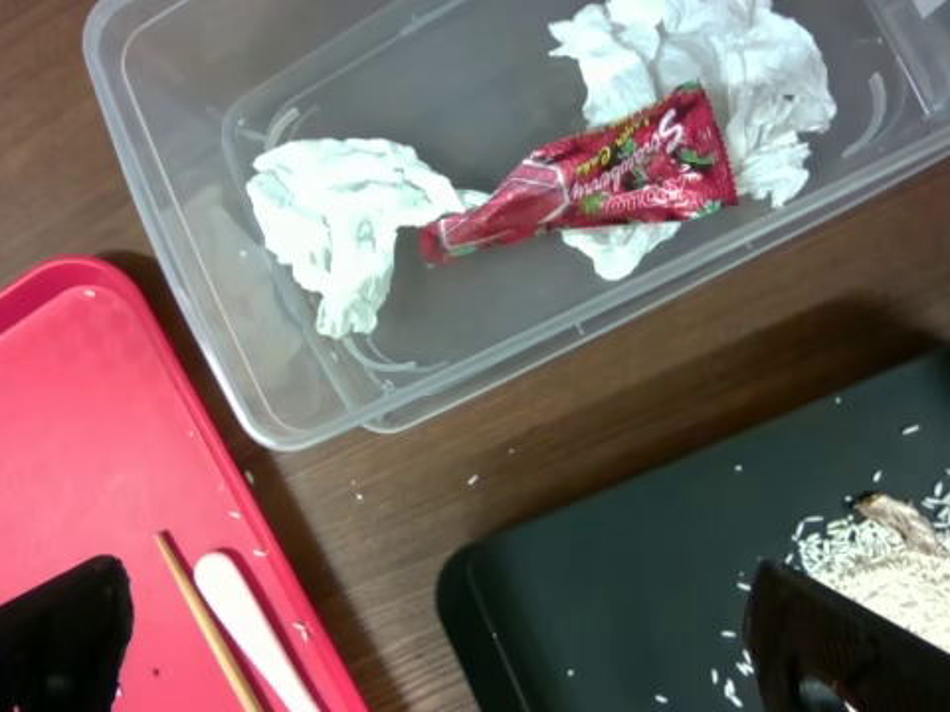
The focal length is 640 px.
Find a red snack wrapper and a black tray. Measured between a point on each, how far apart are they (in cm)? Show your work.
Red snack wrapper: at (638, 171), depth ≈ 27.0 cm
Black tray: at (590, 600), depth ≈ 29.9 cm
Gap across the image ≈ 19.3 cm
Depth gap = 29.9 - 27.0 = 2.9 cm
Total distance = √(gap across the image² + depth gap²) = √(19.3² + 2.9²) = 19.5 cm
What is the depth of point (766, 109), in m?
0.270
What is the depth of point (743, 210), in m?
0.290
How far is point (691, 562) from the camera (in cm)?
29.2
